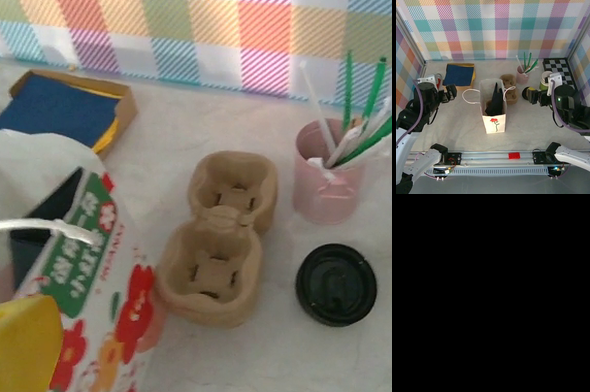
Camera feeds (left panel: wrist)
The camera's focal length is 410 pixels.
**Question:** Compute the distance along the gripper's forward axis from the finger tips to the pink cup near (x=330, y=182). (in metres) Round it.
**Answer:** 0.36 m

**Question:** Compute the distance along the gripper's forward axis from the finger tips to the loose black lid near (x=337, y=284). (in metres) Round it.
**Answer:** 0.29 m

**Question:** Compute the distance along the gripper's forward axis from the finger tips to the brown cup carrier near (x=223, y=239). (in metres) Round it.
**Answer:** 0.31 m

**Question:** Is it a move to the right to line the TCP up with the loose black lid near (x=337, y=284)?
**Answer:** Yes

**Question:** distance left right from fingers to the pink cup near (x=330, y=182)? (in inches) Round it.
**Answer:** 3 in right

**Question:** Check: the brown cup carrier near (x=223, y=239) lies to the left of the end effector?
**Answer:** Yes

